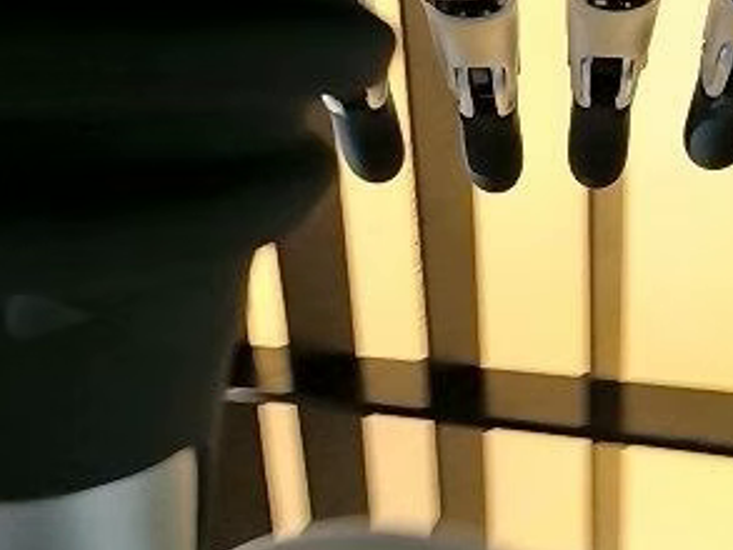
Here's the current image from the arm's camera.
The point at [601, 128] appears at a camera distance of 0.195 m.
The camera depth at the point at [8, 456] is 0.071 m.
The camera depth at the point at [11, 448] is 0.070 m.
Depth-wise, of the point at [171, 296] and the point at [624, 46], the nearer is the point at [171, 296].
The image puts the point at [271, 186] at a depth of 0.067 m.
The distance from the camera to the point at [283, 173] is 0.067 m.
